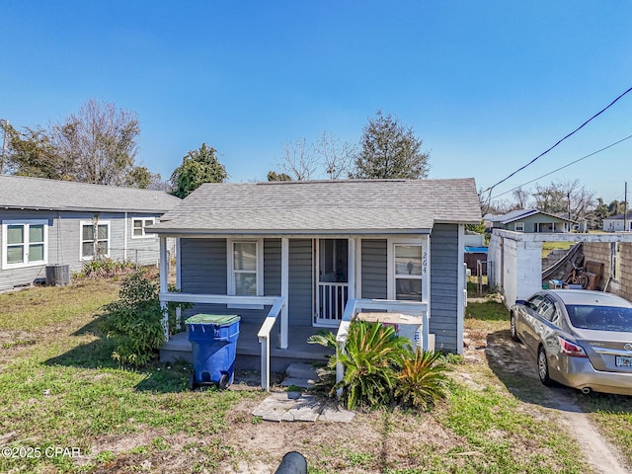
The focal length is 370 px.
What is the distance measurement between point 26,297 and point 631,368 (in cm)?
1632

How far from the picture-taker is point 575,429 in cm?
462

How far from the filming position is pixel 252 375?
6453mm

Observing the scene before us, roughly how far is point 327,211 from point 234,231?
2171mm

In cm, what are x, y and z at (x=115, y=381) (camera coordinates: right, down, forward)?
(-333, 240, 606)

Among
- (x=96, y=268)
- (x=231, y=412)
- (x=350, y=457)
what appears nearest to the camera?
(x=350, y=457)

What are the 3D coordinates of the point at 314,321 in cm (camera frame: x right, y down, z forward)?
(-3, 193, 834)

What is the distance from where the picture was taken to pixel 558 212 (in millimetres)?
63562

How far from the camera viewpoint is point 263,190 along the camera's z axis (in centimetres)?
1033

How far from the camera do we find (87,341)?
27.2 ft

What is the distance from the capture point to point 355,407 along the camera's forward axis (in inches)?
199

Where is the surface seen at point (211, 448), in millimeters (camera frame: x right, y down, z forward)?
(-1162, 2363, 4082)

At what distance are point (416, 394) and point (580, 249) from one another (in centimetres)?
1464

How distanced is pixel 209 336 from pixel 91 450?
6.75 feet

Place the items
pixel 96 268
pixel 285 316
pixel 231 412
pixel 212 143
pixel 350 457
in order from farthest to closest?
pixel 212 143
pixel 96 268
pixel 285 316
pixel 231 412
pixel 350 457

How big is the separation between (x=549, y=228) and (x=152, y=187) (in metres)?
45.7

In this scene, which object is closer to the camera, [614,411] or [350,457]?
[350,457]

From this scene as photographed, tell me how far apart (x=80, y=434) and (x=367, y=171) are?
2576 cm

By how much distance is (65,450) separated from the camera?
4.08m

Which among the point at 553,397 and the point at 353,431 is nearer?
the point at 353,431

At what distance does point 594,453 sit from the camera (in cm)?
408

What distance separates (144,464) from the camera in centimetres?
382

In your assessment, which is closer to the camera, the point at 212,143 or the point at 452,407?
the point at 452,407
